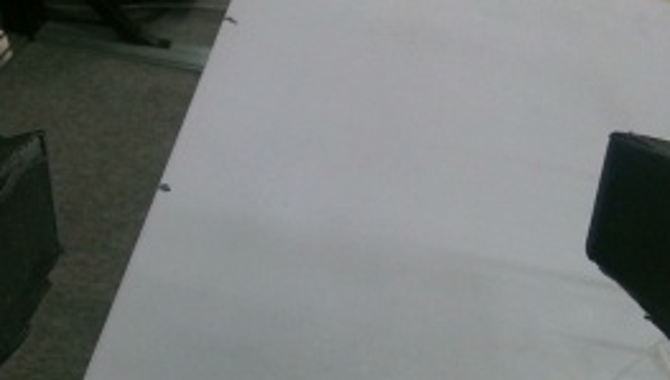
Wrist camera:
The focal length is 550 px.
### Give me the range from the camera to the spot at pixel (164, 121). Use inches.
Maybe 47.2in.

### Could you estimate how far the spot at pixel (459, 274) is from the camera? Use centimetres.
20.4cm, roughly.

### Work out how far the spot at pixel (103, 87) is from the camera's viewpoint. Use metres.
I'd say 1.234m.

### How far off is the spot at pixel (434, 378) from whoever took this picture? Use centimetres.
The spot at pixel (434, 378) sits about 17.5cm away.

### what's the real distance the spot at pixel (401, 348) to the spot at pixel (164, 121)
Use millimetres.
It comes to 1116mm.

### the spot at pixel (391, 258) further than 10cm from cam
Yes

